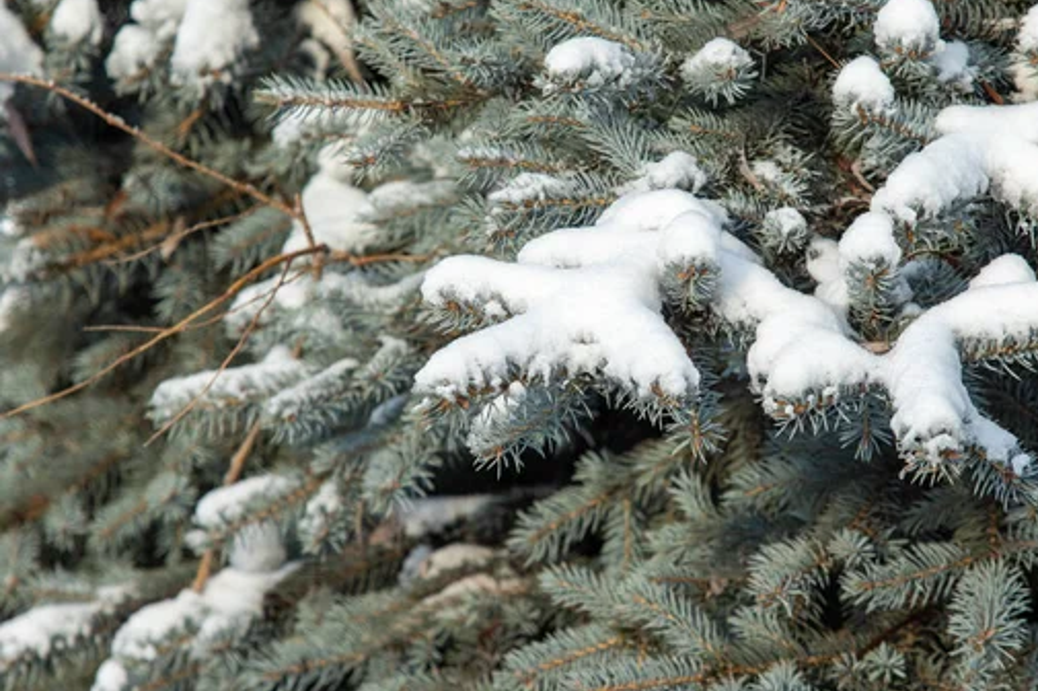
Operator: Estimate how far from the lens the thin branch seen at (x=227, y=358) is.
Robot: 55.6 inches
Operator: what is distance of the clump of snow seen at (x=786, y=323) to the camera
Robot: 40.7 inches
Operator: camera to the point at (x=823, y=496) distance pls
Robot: 51.6 inches
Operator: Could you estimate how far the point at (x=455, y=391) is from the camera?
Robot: 37.7 inches
